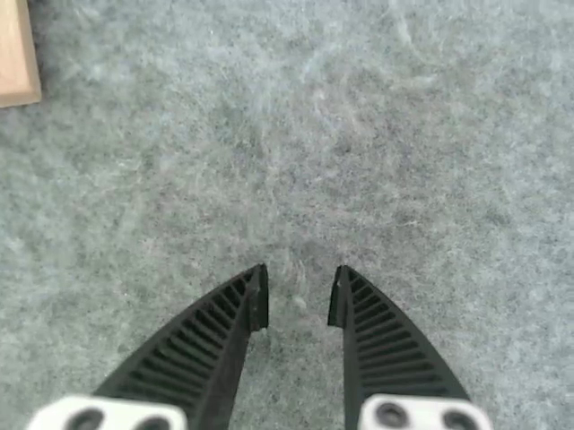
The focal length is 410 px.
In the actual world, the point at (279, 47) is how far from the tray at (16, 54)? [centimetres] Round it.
About 9 cm, straight-line.
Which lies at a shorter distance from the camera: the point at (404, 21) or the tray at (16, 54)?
Looks like the tray at (16, 54).
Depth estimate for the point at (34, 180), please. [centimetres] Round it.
About 13 cm from the camera.
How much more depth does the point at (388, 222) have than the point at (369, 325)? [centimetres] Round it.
Estimated 5 cm.
